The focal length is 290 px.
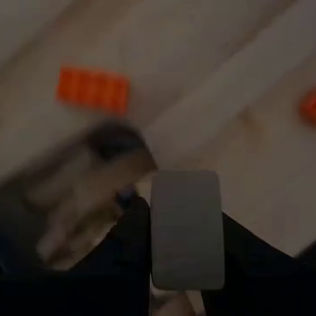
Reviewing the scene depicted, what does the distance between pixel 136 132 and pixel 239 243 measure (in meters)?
0.223

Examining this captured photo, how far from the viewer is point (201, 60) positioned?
0.277 meters

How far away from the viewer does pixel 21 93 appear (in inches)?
10.97

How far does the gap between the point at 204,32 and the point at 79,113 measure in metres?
0.144

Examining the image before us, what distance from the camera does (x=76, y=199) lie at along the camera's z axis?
230mm

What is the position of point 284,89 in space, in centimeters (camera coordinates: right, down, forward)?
(12.2, -6.7, 28.0)

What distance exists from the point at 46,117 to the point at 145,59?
11.4 cm

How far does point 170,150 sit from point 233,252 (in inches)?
8.74

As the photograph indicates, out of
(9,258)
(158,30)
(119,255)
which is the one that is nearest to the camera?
(119,255)

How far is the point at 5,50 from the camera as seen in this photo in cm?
27.5

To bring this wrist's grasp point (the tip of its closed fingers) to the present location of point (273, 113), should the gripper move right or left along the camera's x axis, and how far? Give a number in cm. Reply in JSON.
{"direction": "right", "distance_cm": 10.7}

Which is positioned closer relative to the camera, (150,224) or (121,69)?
(150,224)

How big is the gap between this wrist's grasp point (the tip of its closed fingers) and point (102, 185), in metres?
0.126

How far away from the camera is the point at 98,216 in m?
0.230

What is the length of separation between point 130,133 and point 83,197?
0.257 feet

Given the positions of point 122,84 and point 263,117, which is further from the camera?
point 263,117

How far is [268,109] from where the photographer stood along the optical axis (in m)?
0.281

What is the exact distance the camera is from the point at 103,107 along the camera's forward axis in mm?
263

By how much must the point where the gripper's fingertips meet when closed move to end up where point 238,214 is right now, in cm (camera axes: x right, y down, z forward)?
(7.6, 3.8, 18.2)

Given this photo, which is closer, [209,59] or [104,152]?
[104,152]

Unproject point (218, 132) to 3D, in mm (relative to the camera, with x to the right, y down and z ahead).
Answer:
(59, -25, 283)

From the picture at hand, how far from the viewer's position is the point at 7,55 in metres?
0.275

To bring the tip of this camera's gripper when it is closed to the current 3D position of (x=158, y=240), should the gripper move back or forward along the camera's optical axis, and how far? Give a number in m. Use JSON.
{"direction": "back", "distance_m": 0.038}

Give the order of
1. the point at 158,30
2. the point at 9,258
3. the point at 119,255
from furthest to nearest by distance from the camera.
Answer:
the point at 158,30
the point at 9,258
the point at 119,255

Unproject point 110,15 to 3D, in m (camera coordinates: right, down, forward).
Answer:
(-0.046, -0.137, 0.272)

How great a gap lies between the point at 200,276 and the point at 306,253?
10.88 inches

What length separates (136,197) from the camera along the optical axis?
231mm
